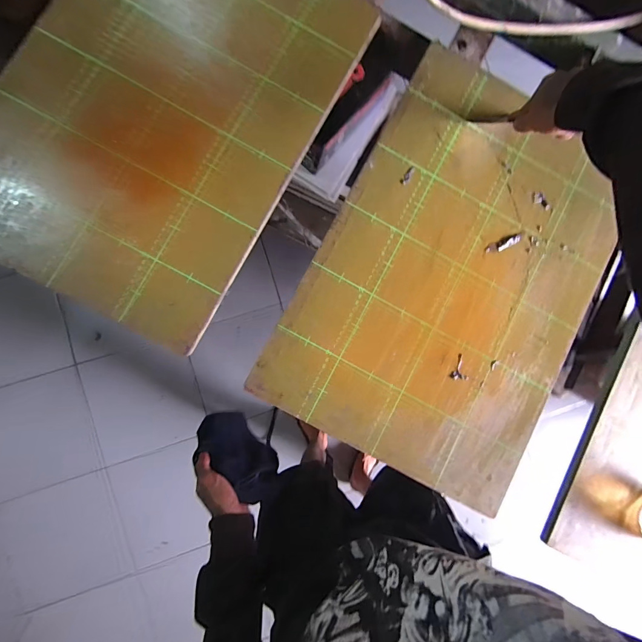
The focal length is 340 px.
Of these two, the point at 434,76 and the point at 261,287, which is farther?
the point at 261,287

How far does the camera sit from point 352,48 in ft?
1.66

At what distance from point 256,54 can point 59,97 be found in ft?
0.90

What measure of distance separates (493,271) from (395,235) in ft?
0.52

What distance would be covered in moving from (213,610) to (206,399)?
91.6 cm

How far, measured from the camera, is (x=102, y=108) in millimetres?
477

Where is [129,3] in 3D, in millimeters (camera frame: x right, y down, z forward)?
(-266, -441, 479)

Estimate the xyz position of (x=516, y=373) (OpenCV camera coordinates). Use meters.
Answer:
(0.286, 0.077, 0.505)

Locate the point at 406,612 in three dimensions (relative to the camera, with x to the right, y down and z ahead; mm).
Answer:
(78, 268, 317)

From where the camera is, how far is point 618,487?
1.662ft

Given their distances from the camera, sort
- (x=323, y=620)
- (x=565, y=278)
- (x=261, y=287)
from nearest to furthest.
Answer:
(x=323, y=620)
(x=565, y=278)
(x=261, y=287)

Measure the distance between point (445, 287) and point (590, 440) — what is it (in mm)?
313

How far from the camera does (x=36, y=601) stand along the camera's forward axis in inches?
48.59

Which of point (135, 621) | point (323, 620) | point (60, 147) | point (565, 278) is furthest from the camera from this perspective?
point (135, 621)

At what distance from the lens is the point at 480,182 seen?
527 mm

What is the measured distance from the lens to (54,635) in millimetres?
1201

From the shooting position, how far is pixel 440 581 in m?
0.30

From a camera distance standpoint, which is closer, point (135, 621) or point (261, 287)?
point (261, 287)

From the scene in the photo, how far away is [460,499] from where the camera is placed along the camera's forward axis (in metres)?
0.48

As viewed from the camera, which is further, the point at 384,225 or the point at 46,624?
the point at 46,624

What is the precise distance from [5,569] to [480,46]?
6.687 feet

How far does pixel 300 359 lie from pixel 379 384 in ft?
0.38

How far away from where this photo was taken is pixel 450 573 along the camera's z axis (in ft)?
0.97
